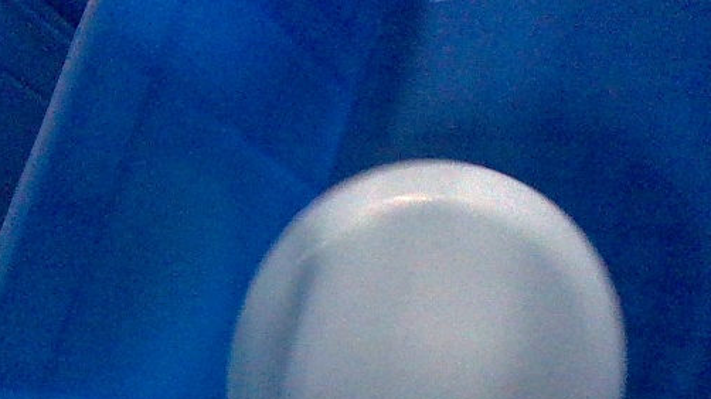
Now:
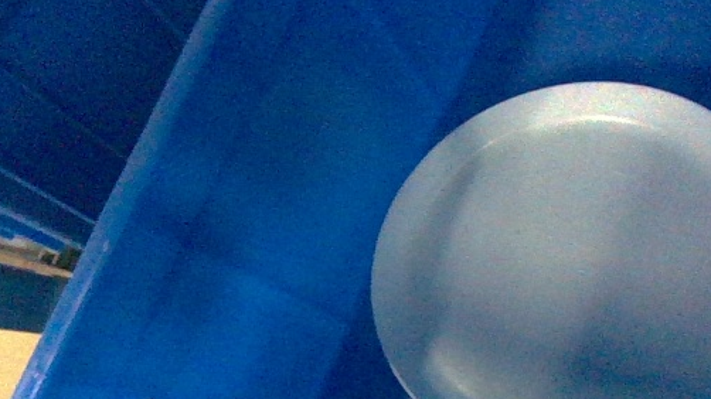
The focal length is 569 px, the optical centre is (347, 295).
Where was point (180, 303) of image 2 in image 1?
out of view
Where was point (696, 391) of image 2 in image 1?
out of view
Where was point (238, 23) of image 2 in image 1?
[61, 177]
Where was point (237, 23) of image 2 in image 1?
[59, 178]
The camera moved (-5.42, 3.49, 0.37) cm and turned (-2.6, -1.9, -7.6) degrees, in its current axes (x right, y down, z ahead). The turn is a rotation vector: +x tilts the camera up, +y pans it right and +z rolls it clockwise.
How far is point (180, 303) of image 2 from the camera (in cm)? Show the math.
In image 1: out of view, so can't triangulate
Depth by eye ≈ 22.8 cm
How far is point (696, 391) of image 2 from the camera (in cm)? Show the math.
In image 1: out of view, so can't triangulate
Depth by eye ≈ 22.7 cm
